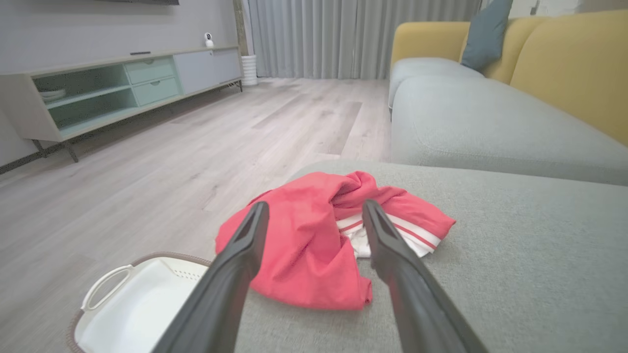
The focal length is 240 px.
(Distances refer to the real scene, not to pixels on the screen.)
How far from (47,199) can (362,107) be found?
2.192m

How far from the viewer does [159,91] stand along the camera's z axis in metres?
1.840

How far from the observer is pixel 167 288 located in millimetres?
542

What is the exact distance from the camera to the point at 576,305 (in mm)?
196

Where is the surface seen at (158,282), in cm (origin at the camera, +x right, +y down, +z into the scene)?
(-36.5, 22.3, 54.9)

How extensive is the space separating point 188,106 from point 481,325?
9.081 ft

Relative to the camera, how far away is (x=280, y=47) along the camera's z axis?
3.586 m

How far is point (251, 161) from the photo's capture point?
4.315 feet

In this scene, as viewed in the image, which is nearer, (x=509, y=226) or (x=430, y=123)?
(x=509, y=226)

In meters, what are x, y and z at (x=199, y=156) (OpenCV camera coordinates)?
(-0.668, -0.179, 1.387)

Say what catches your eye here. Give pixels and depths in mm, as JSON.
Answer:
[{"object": "garment", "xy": [303, 254], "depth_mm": 231}]

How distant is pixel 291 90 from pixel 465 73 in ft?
6.409

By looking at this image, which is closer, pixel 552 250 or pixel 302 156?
pixel 552 250

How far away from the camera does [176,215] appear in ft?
3.097

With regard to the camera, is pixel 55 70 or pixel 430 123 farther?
pixel 55 70

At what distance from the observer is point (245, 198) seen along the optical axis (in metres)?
1.019

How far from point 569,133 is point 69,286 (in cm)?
144.8

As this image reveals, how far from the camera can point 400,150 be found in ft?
2.541
